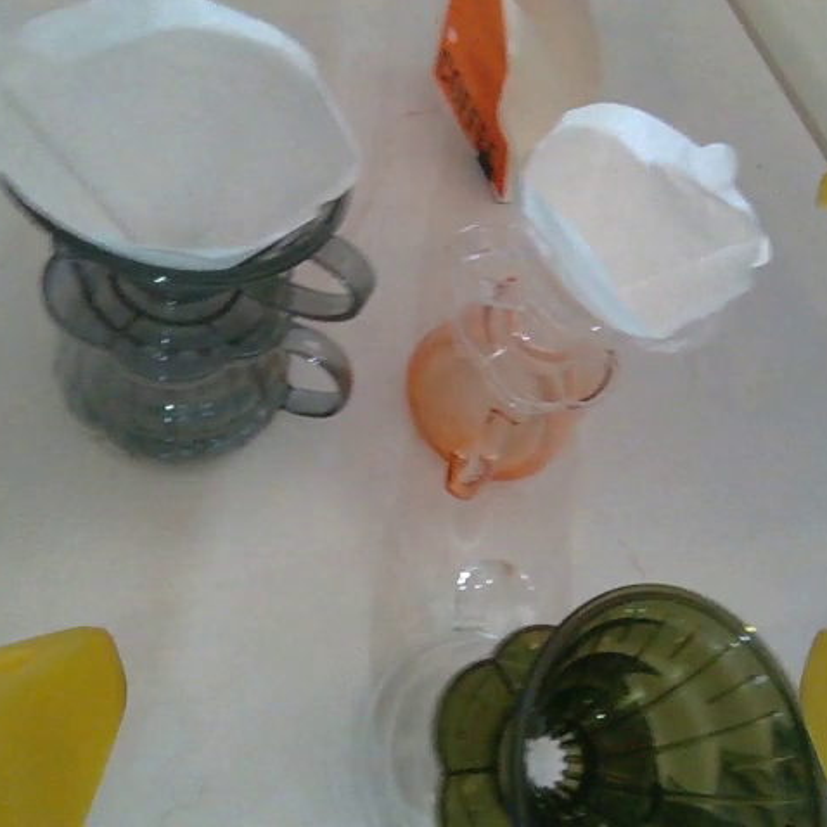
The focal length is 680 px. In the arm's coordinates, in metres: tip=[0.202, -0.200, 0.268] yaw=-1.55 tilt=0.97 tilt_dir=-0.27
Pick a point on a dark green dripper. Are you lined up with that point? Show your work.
Dark green dripper: at (642, 715)
Going straight down, the gripper lands at: (249, 725)
Gap right in the image ≈ 0.123 m
Gap up in the image ≈ 0.000 m
Image right, in the arm's axes = (cos(yaw), sin(yaw)) = (cos(-1.55), sin(-1.55)) = (0.021, -1.000)
Image up, in the arm's axes = (-sin(yaw), cos(yaw)) = (1.000, 0.021)
Move = gap right * image right + gap up * image up = 0.123 * (0.021, -1.000) + 0.000 * (1.000, 0.021) = (0.003, -0.123) m
Goal = tip + move = (0.202, -0.200) + (0.003, -0.123) = (0.205, -0.323) m
Length of the move = sqrt(0.003^2 + (-0.123)^2) = 0.123 m
Lined up (within 0.02 m)? 0.123 >= 0.02, so no
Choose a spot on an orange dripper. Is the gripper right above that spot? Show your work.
Orange dripper: at (495, 403)
Going straight down, the gripper lands at: (249, 725)
Gap right in the image ≈ 0.094 m
Gap up in the image ≈ 0.145 m
Image right, in the arm's axes = (cos(yaw), sin(yaw)) = (cos(-1.55), sin(-1.55)) = (0.021, -1.000)
Image up, in the arm's axes = (-sin(yaw), cos(yaw)) = (1.000, 0.021)
Move = gap right * image right + gap up * image up = 0.094 * (0.021, -1.000) + 0.145 * (1.000, 0.021) = (0.147, -0.091) m
Goal = tip + move = (0.202, -0.200) + (0.147, -0.091) = (0.349, -0.291) m
Length of the move = sqrt(0.147^2 + (-0.091)^2) = 0.173 m
Lined up (within 0.02 m)? 0.173 >= 0.02, so no
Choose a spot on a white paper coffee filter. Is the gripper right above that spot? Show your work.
White paper coffee filter: at (642, 230)
Going straight down, the gripper lands at: (249, 725)
Gap right in the image ≈ 0.108 m
Gap up in the image ≈ 0.170 m
Image right, in the arm's axes = (cos(yaw), sin(yaw)) = (cos(-1.55), sin(-1.55)) = (0.021, -1.000)
Image up, in the arm's axes = (-sin(yaw), cos(yaw)) = (1.000, 0.021)
Move = gap right * image right + gap up * image up = 0.108 * (0.021, -1.000) + 0.170 * (1.000, 0.021) = (0.172, -0.104) m
Goal = tip + move = (0.202, -0.200) + (0.172, -0.104) = (0.374, -0.304) m
Length of the move = sqrt(0.172^2 + (-0.104)^2) = 0.201 m
Lined up (within 0.02 m)? 0.201 >= 0.02, so no
